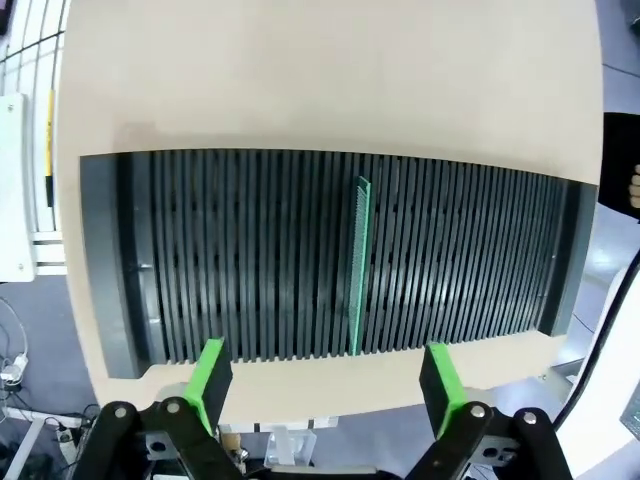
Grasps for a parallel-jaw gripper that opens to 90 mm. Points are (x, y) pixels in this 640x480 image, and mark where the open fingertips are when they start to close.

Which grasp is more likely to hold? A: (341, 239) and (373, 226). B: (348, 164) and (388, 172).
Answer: A

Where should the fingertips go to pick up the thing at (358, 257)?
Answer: [[340, 264], [373, 262]]

